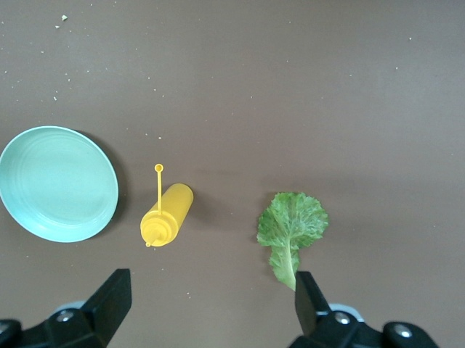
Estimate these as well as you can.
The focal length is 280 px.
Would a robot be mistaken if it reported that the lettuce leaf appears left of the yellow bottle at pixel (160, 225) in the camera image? yes
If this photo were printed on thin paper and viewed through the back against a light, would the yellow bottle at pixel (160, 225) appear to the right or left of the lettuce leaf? right
